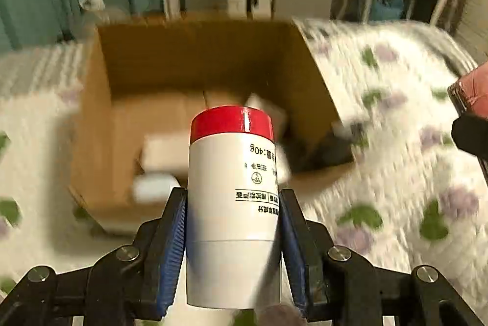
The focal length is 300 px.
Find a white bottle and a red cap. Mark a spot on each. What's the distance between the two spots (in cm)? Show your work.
White bottle: at (233, 248), depth ≈ 9.0 cm
Red cap: at (219, 120), depth ≈ 11.0 cm
Offset across the image ≈ 4.1 cm
Depth offset = 11.0 - 9.0 = 2.0 cm
Distance = sqrt(offset across the image^2 + depth offset^2) = sqrt(4.1^2 + 2.0^2) = 4.6 cm
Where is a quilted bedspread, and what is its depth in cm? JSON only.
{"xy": [415, 202], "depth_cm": 24.7}
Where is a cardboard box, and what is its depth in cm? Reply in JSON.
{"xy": [151, 73], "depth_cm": 30.7}
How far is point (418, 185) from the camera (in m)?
0.254
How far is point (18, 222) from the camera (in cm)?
23.0
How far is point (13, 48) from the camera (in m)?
1.167
